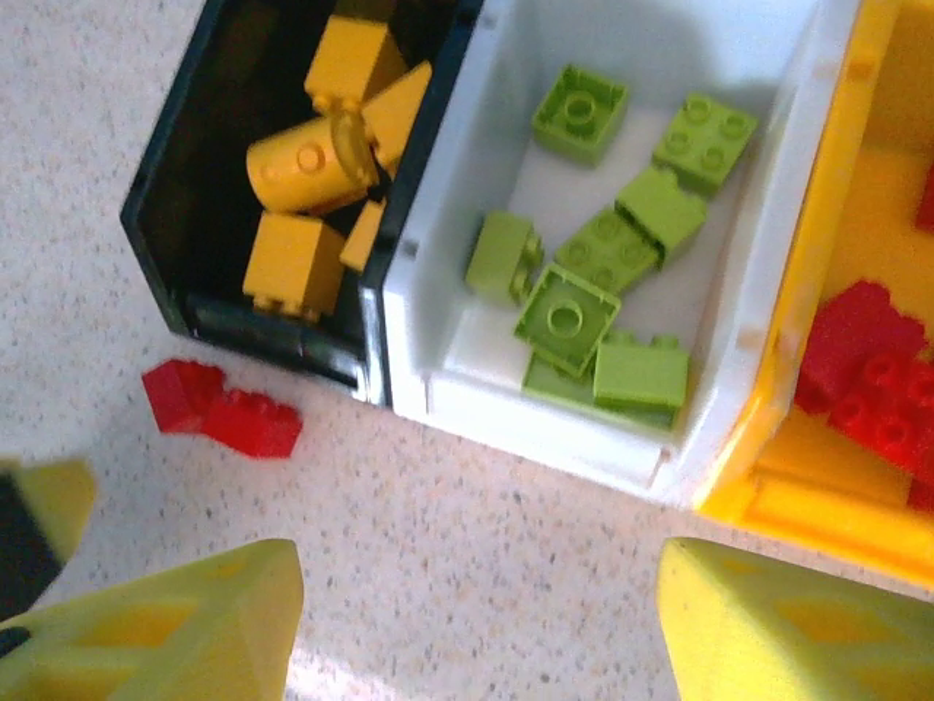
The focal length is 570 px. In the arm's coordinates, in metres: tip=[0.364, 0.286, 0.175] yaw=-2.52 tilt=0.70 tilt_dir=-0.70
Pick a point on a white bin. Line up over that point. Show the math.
White bin: pixel (511, 402)
Where the gripper would land: (555, 514)
Gap right in the image: about -0.011 m
Gap up in the image: about 0.043 m
Image right, in the arm's axes = (cos(yaw), sin(yaw)) = (cos(-2.52), sin(-2.52)) = (-0.813, -0.582)
Image up, in the arm's axes = (-sin(yaw), cos(yaw)) = (0.582, -0.813)
Move = gap right * image right + gap up * image up = -0.011 * (-0.813, -0.582) + 0.043 * (0.582, -0.813) = (0.034, -0.029) m
Target = tip + move = (0.364, 0.286) + (0.034, -0.029) = (0.398, 0.257) m
Length of the move = sqrt(0.034^2 + (-0.029)^2) = 0.045 m
Already lined up (within 0.02 m)? 0.045 >= 0.02, so no
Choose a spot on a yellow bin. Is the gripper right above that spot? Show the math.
Yellow bin: pixel (796, 498)
Where the gripper would land: (555, 514)
Gap right in the image: about 0.083 m
Gap up in the image: about 0.007 m
Image right, in the arm's axes = (cos(yaw), sin(yaw)) = (cos(-2.52), sin(-2.52)) = (-0.813, -0.582)
Image up, in the arm's axes = (-sin(yaw), cos(yaw)) = (0.582, -0.813)
Move = gap right * image right + gap up * image up = 0.083 * (-0.813, -0.582) + 0.007 * (0.582, -0.813) = (-0.063, -0.054) m
Target = tip + move = (0.364, 0.286) + (-0.063, -0.054) = (0.301, 0.232) m
Length of the move = sqrt((-0.063)^2 + (-0.054)^2) = 0.083 m
Lined up (within 0.02 m)? 0.083 >= 0.02, so no
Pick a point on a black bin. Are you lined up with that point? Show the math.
Black bin: pixel (250, 313)
Where the gripper would land: (555, 514)
Gap right in the image: about -0.124 m
Gap up in the image: about 0.086 m
Image right, in the arm's axes = (cos(yaw), sin(yaw)) = (cos(-2.52), sin(-2.52)) = (-0.813, -0.582)
Image up, in the arm's axes = (-sin(yaw), cos(yaw)) = (0.582, -0.813)
Move = gap right * image right + gap up * image up = -0.124 * (-0.813, -0.582) + 0.086 * (0.582, -0.813) = (0.151, 0.002) m
Target = tip + move = (0.364, 0.286) + (0.151, 0.002) = (0.515, 0.288) m
Length of the move = sqrt(0.151^2 + 0.002^2) = 0.151 m
Lined up (within 0.02 m)? 0.151 >= 0.02, so no
